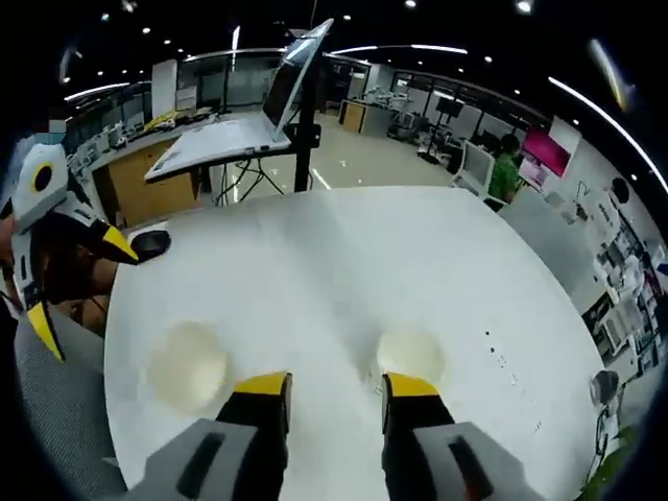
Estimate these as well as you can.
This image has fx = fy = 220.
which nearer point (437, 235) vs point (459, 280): point (459, 280)
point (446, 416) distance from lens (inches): 2.4
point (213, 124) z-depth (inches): 18.0
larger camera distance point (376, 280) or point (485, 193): point (485, 193)
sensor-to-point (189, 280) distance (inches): 11.4
